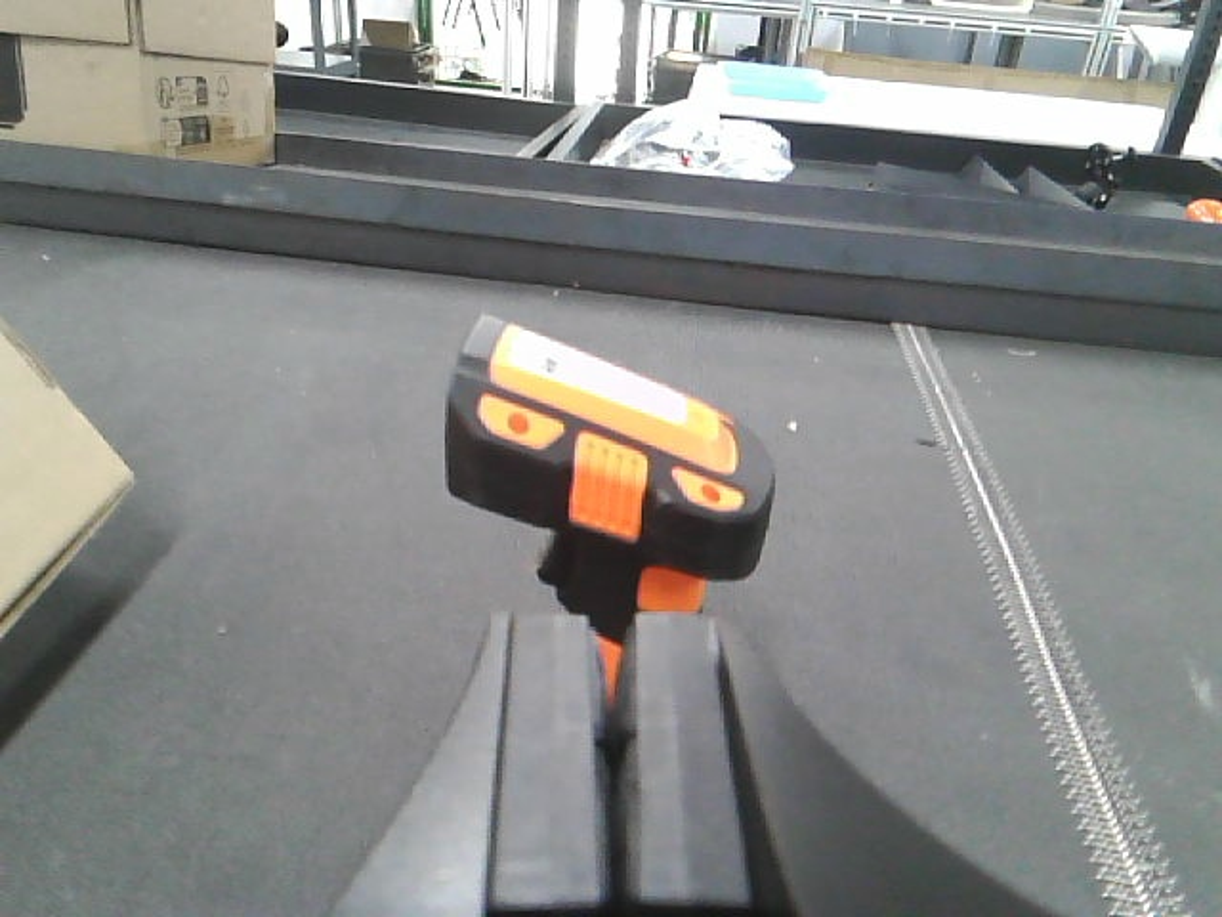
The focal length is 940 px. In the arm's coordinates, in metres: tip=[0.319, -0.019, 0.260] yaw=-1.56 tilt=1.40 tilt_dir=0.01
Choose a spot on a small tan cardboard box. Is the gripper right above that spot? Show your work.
Small tan cardboard box: pixel (65, 478)
Going straight down, the gripper lands at: (611, 667)
Offset right in the image ≈ -0.215 m
Offset up in the image ≈ 0.237 m
Image right, in the arm's axes = (cos(yaw), sin(yaw)) = (cos(-1.56), sin(-1.56)) = (0.011, -1.000)
Image up, in the arm's axes = (-sin(yaw), cos(yaw)) = (1.000, 0.011)
Move = offset right × image right + offset up × image up = -0.215 × (0.011, -1.000) + 0.237 × (1.000, 0.011) = (0.235, 0.218) m
New position = tip + move = (0.319, -0.019) + (0.235, 0.218) = (0.554, 0.199) m
Distance to move = √(0.235² + 0.218²) = 0.321 m
Lined up (within 0.02 m)? 0.321 ≥ 0.02, so no
